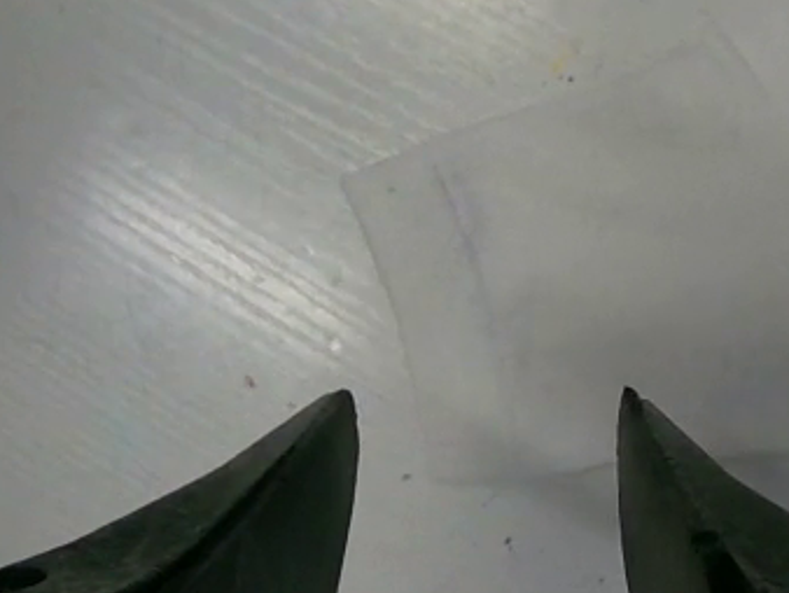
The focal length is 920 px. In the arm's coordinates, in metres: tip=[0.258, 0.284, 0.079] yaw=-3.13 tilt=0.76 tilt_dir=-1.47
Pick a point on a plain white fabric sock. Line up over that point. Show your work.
Plain white fabric sock: at (780, 229)
Spot straight below the gripper: (522, 346)
Error right in the picture ≈ 0.059 m
Error up in the picture ≈ 0.028 m
Picture right, in the arm's axes = (cos(yaw), sin(yaw)) = (cos(-3.13), sin(-3.13)) = (-1.000, -0.012)
Picture up, in the arm's axes = (-sin(yaw), cos(yaw)) = (0.012, -1.000)
Move = error right · picture right + error up · picture up = 0.059 · (-1.000, -0.012) + 0.028 · (0.012, -1.000) = (-0.059, -0.029) m
Target = tip + move = (0.258, 0.284) + (-0.059, -0.029) = (0.199, 0.255) m
Length of the move = √((-0.059)² + (-0.029)²) = 0.066 m
Lined up before the move (within 0.02 m)? 0.066 ≥ 0.02, so no
